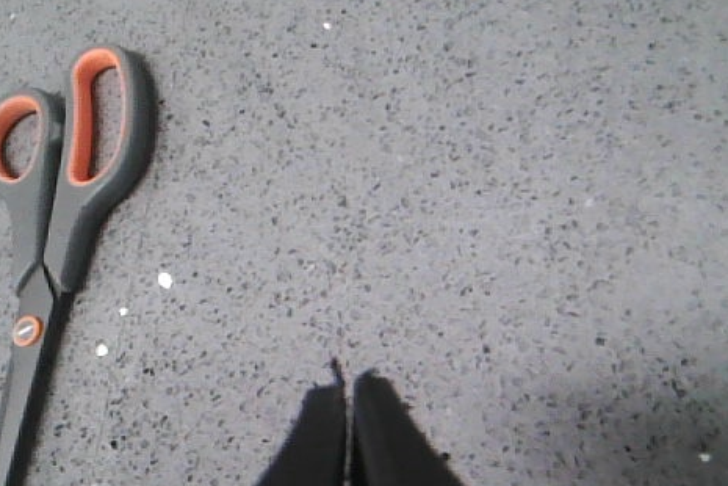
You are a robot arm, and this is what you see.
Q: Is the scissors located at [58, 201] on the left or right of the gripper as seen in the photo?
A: left
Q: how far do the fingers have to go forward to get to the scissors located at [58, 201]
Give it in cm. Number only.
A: 17.4
